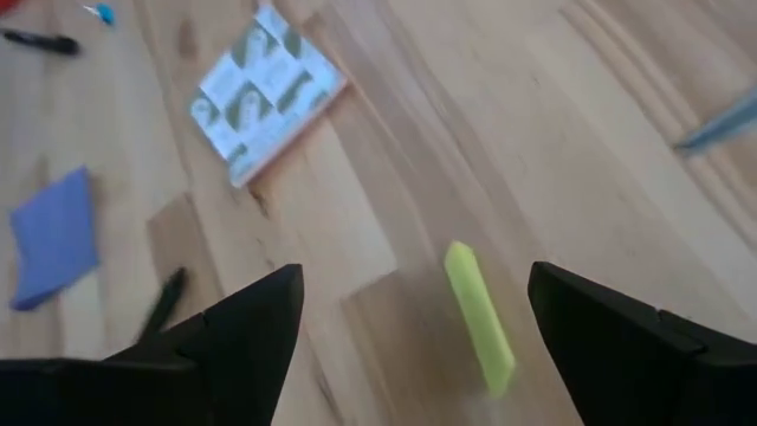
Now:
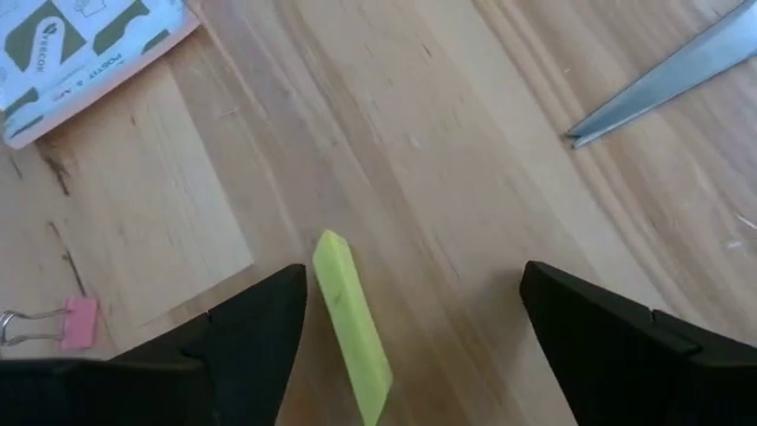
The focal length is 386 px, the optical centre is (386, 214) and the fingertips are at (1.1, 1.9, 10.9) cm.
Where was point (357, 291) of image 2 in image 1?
[482, 290]
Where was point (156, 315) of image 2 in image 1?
[330, 306]
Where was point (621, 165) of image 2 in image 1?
[742, 170]
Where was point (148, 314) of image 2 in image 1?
[325, 305]
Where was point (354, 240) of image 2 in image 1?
[478, 249]
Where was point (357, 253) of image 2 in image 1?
[481, 259]
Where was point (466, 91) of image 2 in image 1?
[572, 111]
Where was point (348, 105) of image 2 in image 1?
[466, 132]
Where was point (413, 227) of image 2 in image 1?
[529, 236]
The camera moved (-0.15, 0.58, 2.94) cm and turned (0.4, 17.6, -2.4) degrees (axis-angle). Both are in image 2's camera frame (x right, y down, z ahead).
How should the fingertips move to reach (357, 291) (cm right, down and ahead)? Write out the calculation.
Same point in image 1: (482, 290)
Lens distortion: small
Corrected for the turn = (482, 290) rotated by (-0.4, -17.6, 2.4) degrees = (358, 292)
Shift in x = 358 − 357 = 1 px, too small to triangulate
Estimated depth ≈ 11.4 cm
Right of the camera = (x − centre x) × depth ÷ focal length = (357 − 386) × 11.4 ÷ 386 = -0.9 cm
Down from the camera = (y − centre y) × depth ÷ focal length = (291 − 214) × 11.4 ÷ 386 = 2.3 cm
Offset = (right, down, depth) − fingertips = (-0.9, 2.3, 11.4) − (1.1, 1.9, 10.9) = (-2.0, 0.4, 0.5) cm
Between the fingers? yes
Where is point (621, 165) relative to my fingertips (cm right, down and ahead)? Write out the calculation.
Same point in image 1: (742, 170)
Lens distortion: small
Corrected for the turn = (742, 170) rotated by (-0.4, -17.6, 2.4) degrees = (568, 191)
Shift in x = 568 − 621 = -53 px
Pixels from centre = 568 − 386 = 182 px
Depth = (focal length × move right − pixels from centre × move ahead) ÷ shift = (386 × (-0.15) − 182 × 2.94) ÷ (-53) = (-57.9 − 535.08) ÷ (-53) = -592.98 ÷ (-53) = 11.2 cm
Right of the camera = (x − centre x) × depth ÷ focal length = (621 − 386) × 11.2 ÷ 386 = 6.8 cm
Down from the camera = (y − centre y) × depth ÷ focal length = (165 − 214) × 11.2 ÷ 386 = -1.4 cm
Offset = (right, down, depth) − fingertips = (6.8, -1.4, 11.2) − (1.1, 1.9, 10.9) = (5.7, -3.3, 0.3) cm
Between the fingers? no
